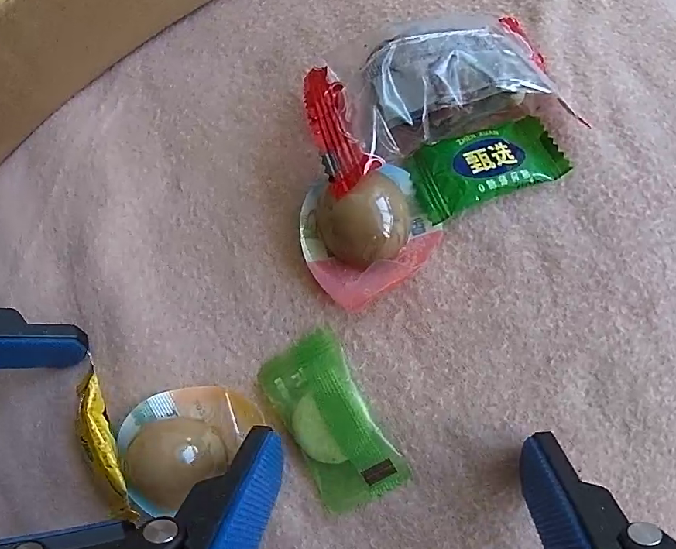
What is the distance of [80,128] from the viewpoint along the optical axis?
16.5cm

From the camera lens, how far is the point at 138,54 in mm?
175

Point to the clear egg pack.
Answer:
(362, 222)

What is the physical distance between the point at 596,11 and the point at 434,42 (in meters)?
0.090

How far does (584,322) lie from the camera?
0.118 meters

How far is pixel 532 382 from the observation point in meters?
0.117

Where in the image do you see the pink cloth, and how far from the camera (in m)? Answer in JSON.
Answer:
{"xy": [663, 307], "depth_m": 0.115}

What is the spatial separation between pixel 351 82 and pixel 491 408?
9.5cm

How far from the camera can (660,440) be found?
10.5 centimetres

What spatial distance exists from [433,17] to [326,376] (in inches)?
5.18

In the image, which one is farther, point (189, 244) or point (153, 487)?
point (189, 244)

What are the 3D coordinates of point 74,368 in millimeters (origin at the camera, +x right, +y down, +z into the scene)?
(-87, 28, 137)

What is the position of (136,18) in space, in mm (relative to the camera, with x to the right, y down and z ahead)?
(-83, -103, 160)

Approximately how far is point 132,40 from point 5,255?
0.099m

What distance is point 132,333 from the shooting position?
13.6cm

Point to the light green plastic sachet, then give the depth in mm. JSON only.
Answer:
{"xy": [334, 421], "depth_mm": 118}

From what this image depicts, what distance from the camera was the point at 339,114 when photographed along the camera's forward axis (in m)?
0.128

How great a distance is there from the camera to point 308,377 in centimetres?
12.4

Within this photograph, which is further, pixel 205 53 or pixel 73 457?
pixel 205 53
